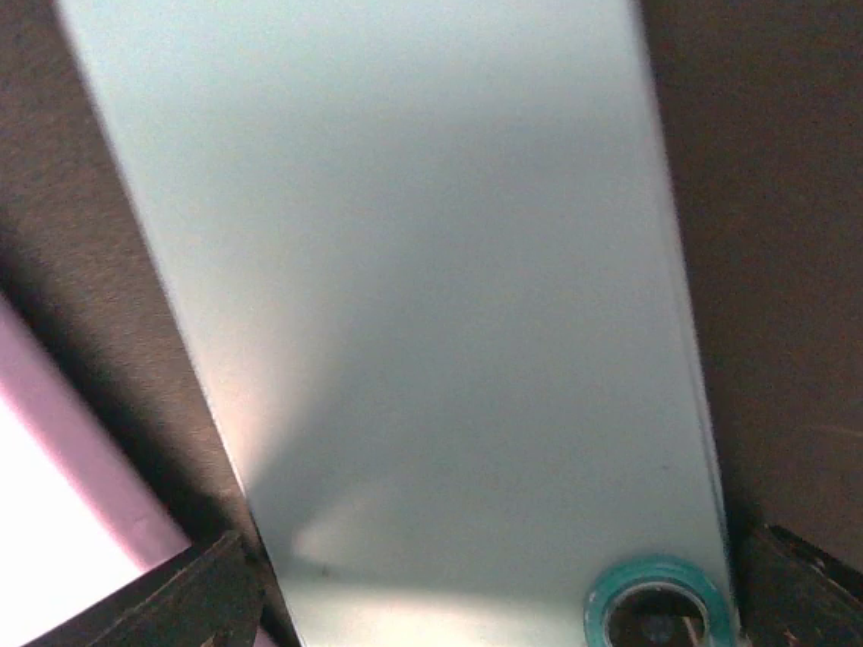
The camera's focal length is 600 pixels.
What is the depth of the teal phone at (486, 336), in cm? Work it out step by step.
Actual size ≈ 6.8 cm
Endpoints: (200, 385), (689, 302)
Apparent size = √((689 - 200)² + (385 - 302)²) = 496 px
Distance from the camera = focal length · actual size / apparent size = 600 · 6.8 / 496 = 8.2 cm
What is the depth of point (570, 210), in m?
0.075
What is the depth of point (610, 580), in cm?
8.7
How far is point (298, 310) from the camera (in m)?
0.080
